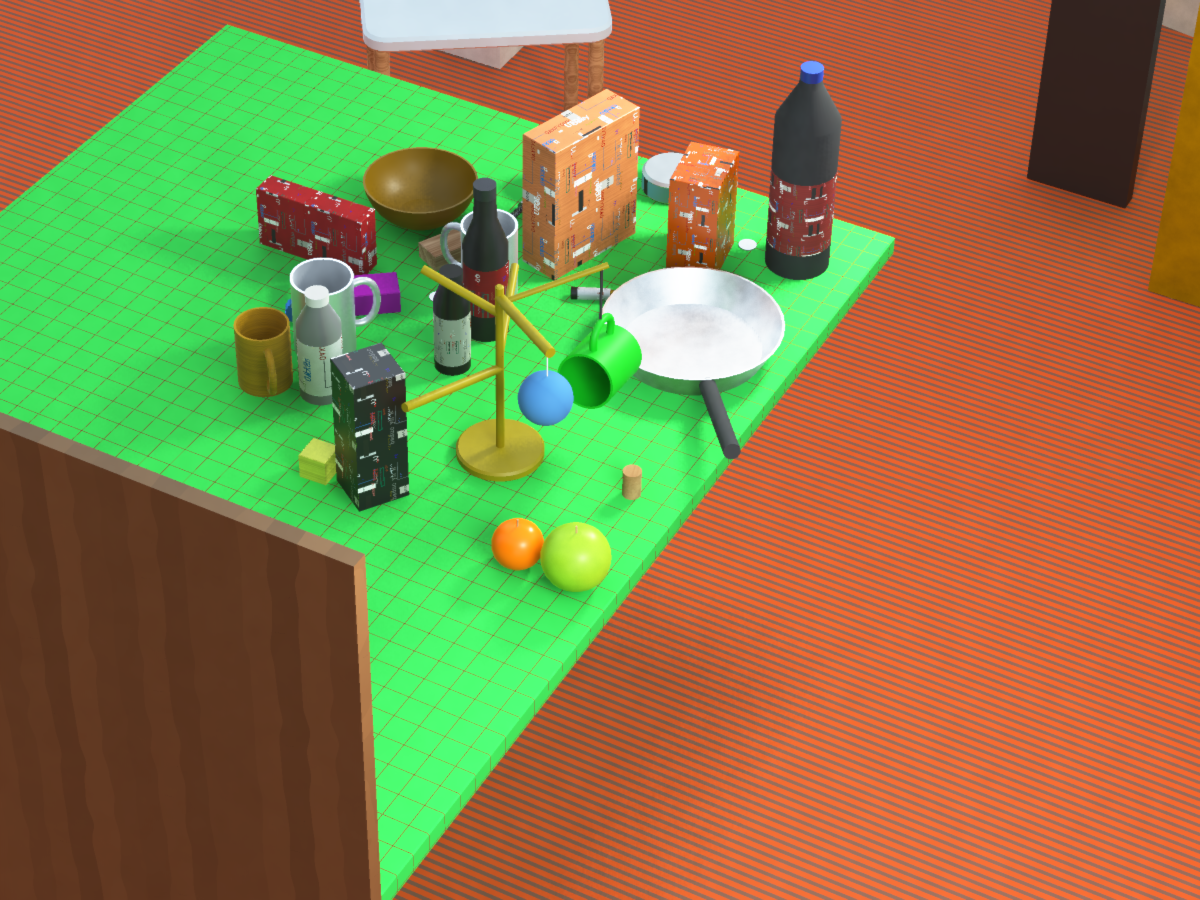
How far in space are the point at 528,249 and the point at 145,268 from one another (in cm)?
51.8

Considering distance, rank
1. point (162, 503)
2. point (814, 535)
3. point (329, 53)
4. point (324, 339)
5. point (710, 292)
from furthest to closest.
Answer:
point (329, 53) > point (814, 535) > point (710, 292) > point (324, 339) > point (162, 503)

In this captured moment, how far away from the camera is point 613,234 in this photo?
388.2cm

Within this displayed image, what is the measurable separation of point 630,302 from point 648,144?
181.6 cm

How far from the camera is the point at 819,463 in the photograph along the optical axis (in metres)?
4.817

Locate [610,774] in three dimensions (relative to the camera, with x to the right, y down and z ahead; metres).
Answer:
(0.016, 0.487, 4.263)

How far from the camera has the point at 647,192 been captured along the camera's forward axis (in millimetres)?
3976

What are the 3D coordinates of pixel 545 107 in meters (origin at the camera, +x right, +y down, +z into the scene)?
(-0.108, -0.677, 5.623)

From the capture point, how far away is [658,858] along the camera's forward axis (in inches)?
162.95

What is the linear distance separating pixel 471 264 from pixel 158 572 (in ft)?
3.145

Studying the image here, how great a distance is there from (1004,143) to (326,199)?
2115 millimetres

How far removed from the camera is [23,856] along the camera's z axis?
3251 millimetres

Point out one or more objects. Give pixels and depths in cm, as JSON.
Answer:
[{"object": "bottle", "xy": [803, 179], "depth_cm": 373.8}, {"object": "box", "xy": [370, 426], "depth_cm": 339.4}]

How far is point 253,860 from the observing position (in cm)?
302.5

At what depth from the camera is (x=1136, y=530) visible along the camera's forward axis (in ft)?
15.429

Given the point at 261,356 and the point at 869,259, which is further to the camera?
the point at 869,259

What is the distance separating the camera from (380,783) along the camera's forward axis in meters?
3.131
